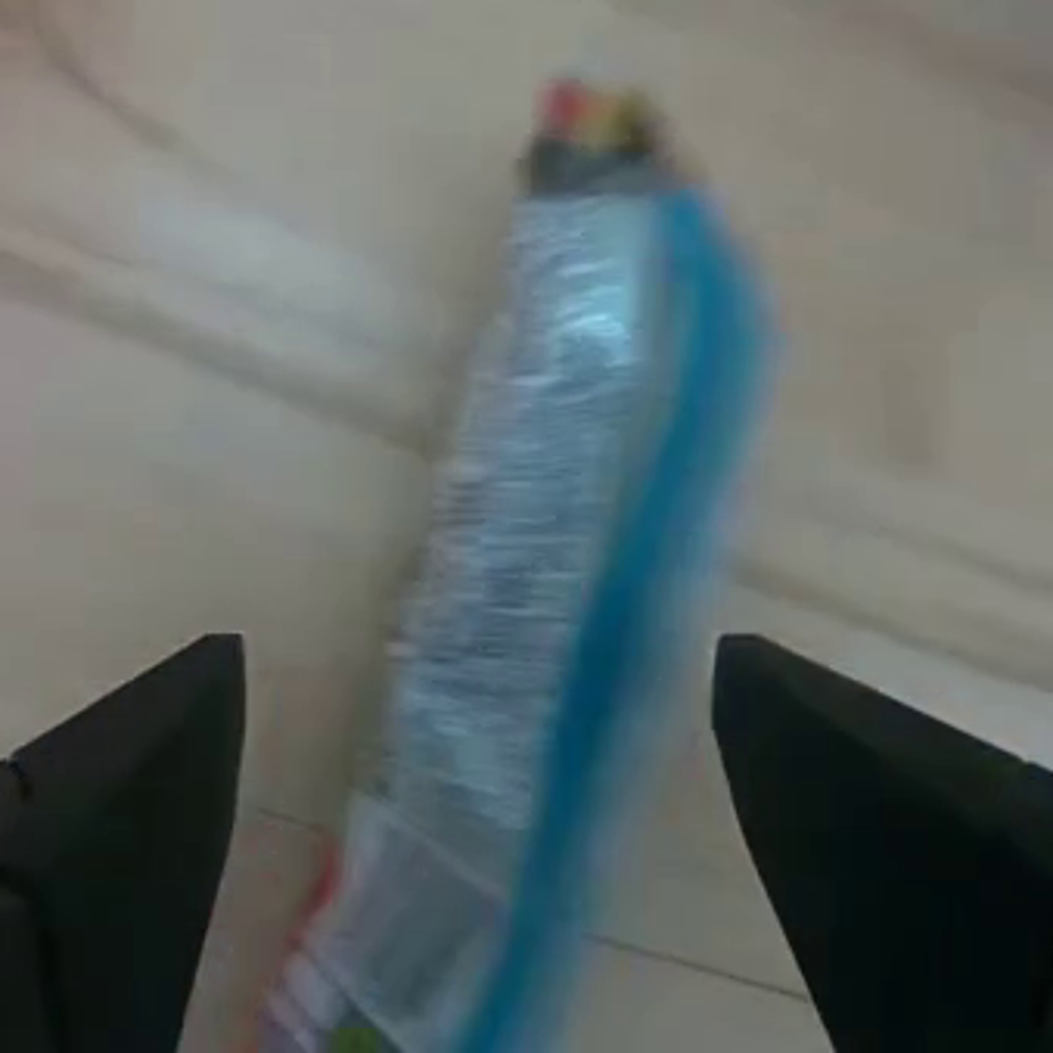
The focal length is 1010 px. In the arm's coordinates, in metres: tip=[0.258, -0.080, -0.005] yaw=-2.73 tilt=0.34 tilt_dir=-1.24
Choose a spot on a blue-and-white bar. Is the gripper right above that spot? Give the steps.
Blue-and-white bar: at (554, 585)
Where the gripper would land: (482, 671)
Error right in the picture ≈ 0.006 m
Error up in the picture ≈ 0.009 m
Picture right, in the arm's axes = (cos(yaw), sin(yaw)) = (cos(-2.73), sin(-2.73)) = (-0.916, -0.400)
Picture up, in the arm's axes = (-sin(yaw), cos(yaw)) = (0.400, -0.916)
Move = error right × picture right + error up × picture up = 0.006 × (-0.916, -0.400) + 0.009 × (0.400, -0.916) = (-0.002, -0.011) m
Target = tip + move = (0.258, -0.080) + (-0.002, -0.011) = (0.256, -0.091) m
Length of the move = √((-0.002)² + (-0.011)²) = 0.011 m
Lined up (within 0.02 m)? 0.011 < 0.02, so yes
